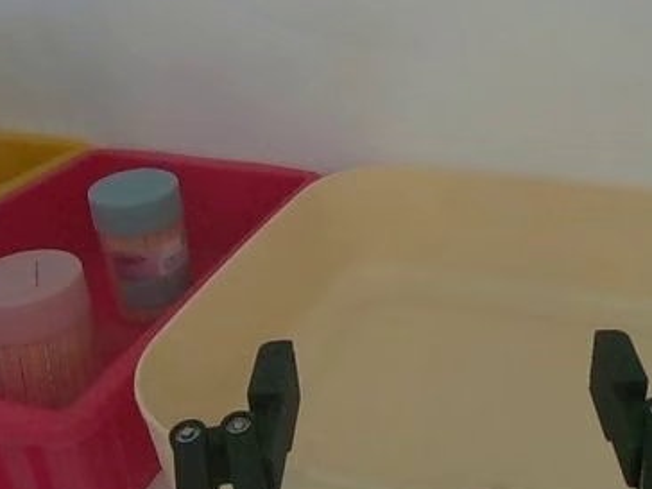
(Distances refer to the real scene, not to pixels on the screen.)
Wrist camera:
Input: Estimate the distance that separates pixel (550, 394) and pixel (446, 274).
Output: 111 mm
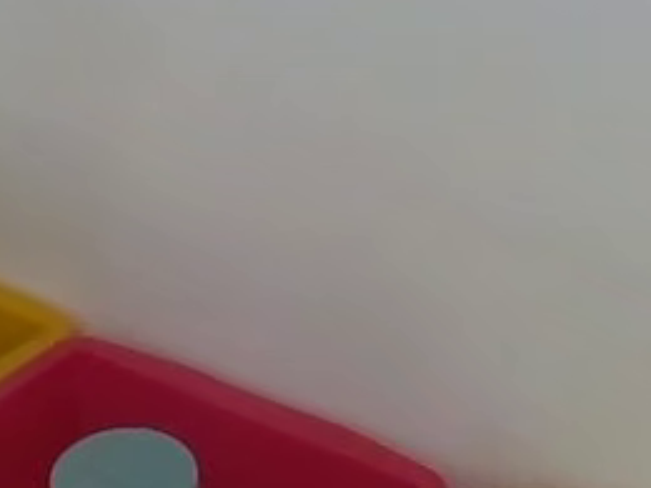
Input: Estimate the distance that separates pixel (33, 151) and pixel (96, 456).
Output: 150 mm
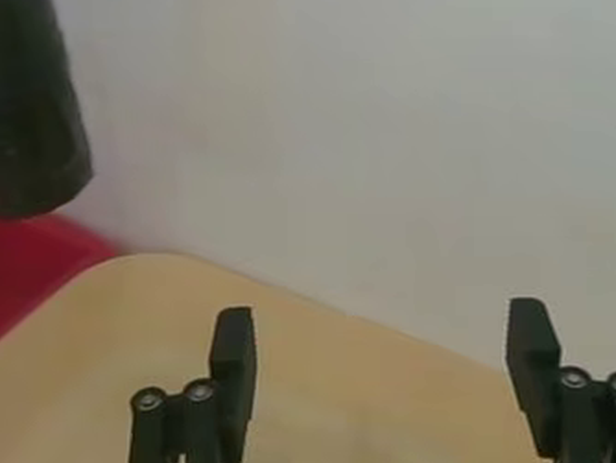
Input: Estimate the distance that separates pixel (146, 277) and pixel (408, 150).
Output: 181 mm
